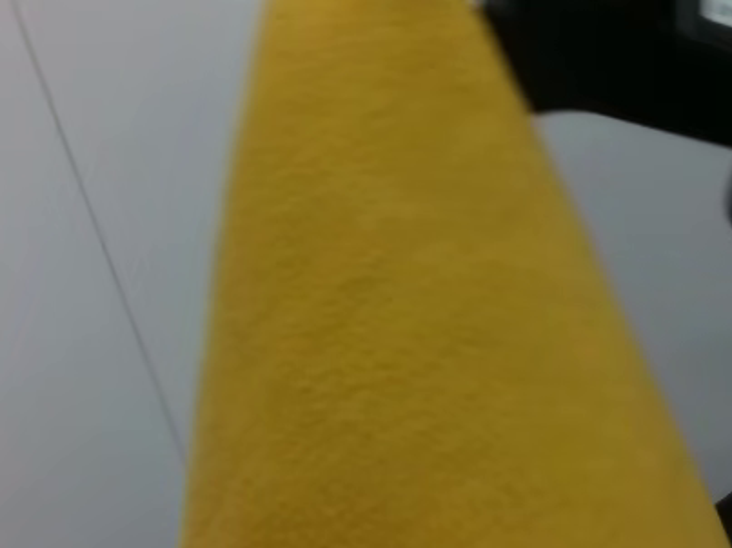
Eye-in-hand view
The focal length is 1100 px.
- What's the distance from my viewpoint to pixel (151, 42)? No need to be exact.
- 61 centimetres
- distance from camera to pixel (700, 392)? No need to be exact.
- 83 centimetres
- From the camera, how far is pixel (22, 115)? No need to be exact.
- 54 centimetres
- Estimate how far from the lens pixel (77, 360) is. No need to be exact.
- 53 centimetres
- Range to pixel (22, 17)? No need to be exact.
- 55 centimetres
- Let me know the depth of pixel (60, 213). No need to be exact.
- 54 centimetres
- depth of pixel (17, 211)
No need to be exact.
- 52 centimetres
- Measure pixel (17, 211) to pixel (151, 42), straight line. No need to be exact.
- 14 centimetres
